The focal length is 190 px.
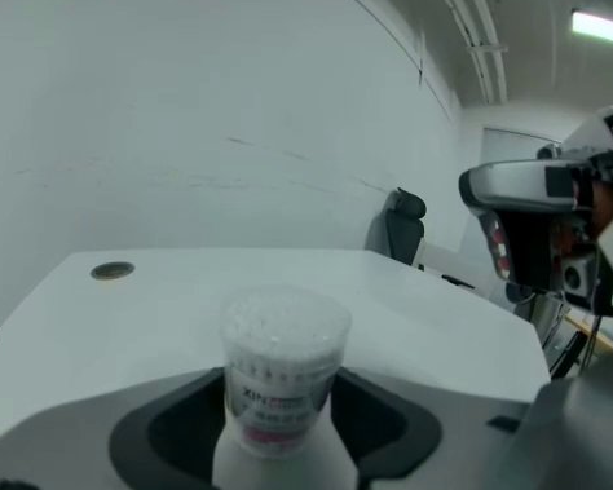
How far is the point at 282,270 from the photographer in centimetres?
35.4

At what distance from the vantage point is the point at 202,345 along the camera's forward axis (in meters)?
0.137

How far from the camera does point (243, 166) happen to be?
2.093 ft

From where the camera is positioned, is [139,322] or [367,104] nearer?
[139,322]

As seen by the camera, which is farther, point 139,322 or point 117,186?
point 117,186

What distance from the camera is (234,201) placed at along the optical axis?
64.8cm

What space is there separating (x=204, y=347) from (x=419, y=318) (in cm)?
30.7

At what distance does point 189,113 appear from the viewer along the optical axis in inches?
19.07

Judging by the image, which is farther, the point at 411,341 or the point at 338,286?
the point at 338,286

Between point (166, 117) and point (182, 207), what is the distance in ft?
0.931

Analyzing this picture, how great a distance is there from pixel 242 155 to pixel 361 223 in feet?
2.468

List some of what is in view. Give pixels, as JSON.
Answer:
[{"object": "cotton swab container", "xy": [285, 344]}]

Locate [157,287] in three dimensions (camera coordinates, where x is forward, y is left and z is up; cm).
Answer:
(20.0, 18.9, -5.0)

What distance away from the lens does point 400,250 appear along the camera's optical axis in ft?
3.795

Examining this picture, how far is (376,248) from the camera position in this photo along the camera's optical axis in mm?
1319

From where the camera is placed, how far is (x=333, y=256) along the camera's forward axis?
54.2 cm

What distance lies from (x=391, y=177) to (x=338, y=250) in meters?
0.859

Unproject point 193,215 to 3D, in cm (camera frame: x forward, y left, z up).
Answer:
(56.8, 36.0, 10.5)
